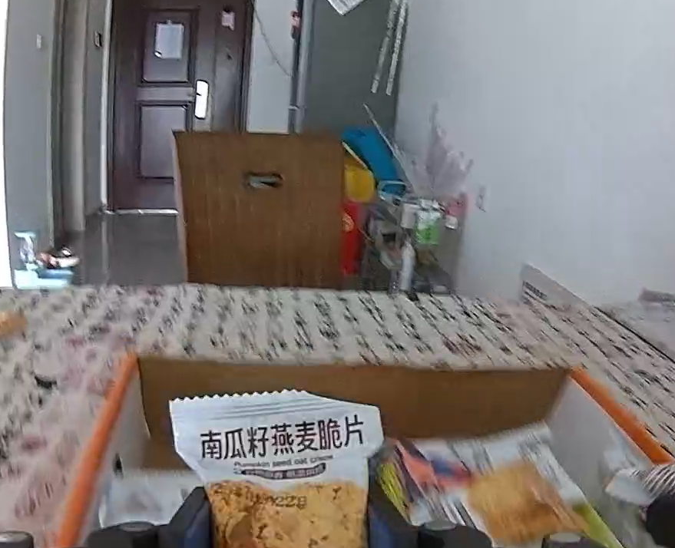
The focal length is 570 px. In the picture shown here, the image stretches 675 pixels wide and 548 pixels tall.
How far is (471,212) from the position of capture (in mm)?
2131

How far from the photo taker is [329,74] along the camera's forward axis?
118.27 inches

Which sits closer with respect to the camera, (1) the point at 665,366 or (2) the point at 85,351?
(2) the point at 85,351

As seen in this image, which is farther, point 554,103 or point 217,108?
point 217,108

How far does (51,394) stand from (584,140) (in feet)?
4.64

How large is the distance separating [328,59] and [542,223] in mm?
1801

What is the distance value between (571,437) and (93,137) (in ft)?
14.28

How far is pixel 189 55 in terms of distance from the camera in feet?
14.41

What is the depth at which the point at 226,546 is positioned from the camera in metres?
0.12

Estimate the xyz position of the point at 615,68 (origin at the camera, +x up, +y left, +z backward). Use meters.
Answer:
(0.534, -0.696, -1.259)

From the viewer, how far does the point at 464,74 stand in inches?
86.56

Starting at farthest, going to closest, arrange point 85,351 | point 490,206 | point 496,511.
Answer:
point 490,206 > point 85,351 > point 496,511

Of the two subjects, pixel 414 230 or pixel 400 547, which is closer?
pixel 400 547

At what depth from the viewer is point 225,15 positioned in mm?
4344

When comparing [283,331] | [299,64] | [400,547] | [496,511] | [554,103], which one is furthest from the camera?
[299,64]

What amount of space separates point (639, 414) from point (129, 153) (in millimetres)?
4595

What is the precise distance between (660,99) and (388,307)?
0.90 metres

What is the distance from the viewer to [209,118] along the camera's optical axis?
457.0 cm

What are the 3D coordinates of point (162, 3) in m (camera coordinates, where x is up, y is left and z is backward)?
(2.274, 1.364, -4.204)

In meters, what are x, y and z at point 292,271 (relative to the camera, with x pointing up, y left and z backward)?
(0.006, 0.099, -1.280)

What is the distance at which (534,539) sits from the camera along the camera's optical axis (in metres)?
0.24

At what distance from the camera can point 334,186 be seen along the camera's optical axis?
1303 mm

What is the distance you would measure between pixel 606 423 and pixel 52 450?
388mm
